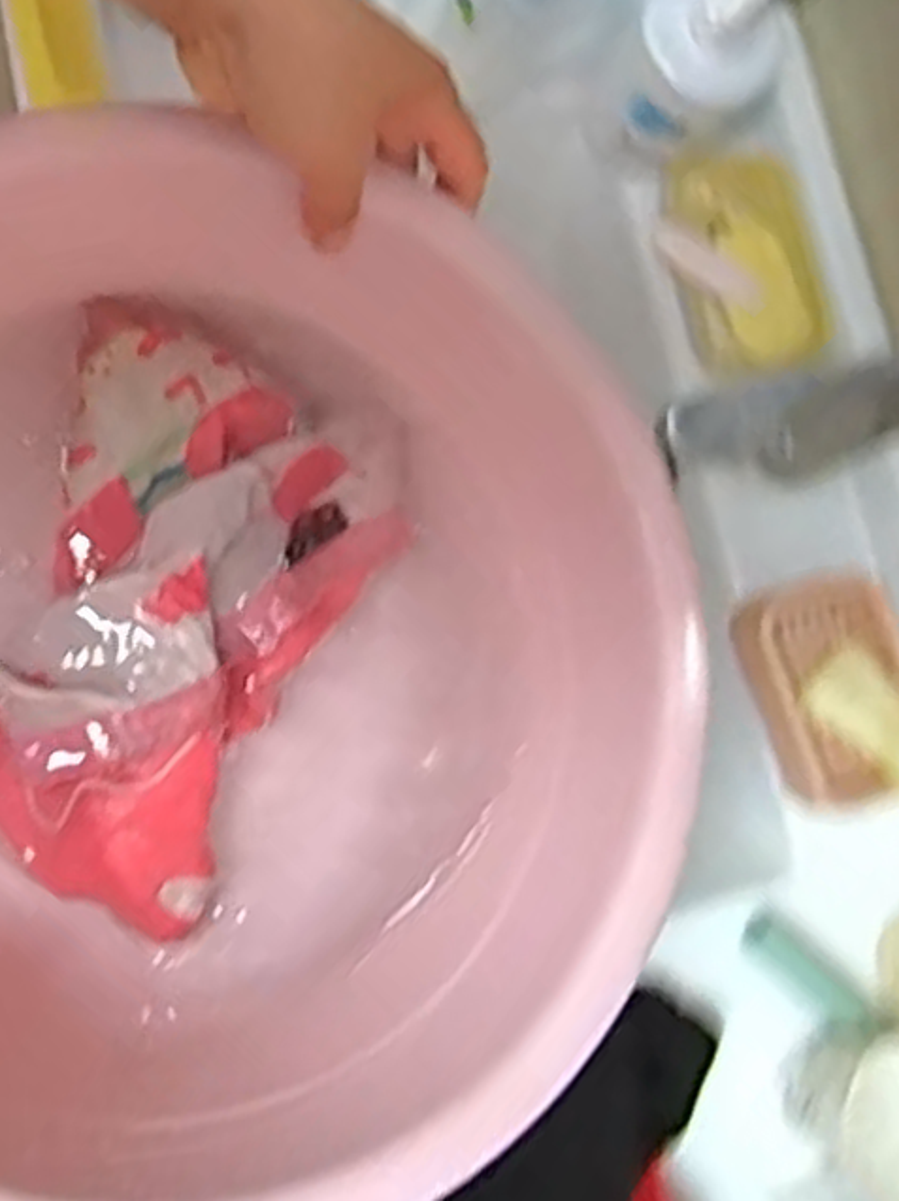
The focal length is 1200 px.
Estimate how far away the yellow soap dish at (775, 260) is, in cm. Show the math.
Edges: (722, 153), (772, 370)
Real size ≈ 13.1 cm
Size in pixels = √((772 - 722)² + (370 - 153)²) = 223 px
Distance = focal length · real size / size in pixels = 1200 · 13.1 / 223 = 70.5 cm
